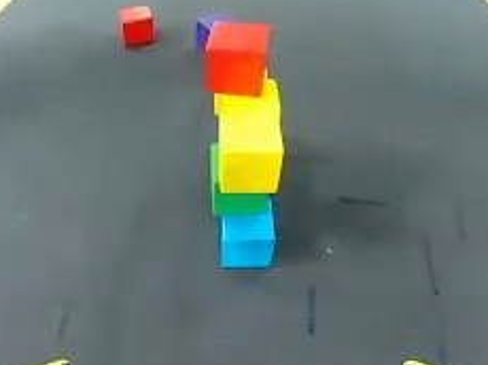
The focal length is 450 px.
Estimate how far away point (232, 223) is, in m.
0.257
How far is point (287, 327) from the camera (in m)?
0.251
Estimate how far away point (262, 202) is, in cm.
25.2
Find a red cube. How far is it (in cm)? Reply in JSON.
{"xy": [236, 47], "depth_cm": 21.6}
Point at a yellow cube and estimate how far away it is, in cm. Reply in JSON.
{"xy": [251, 136], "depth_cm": 21.8}
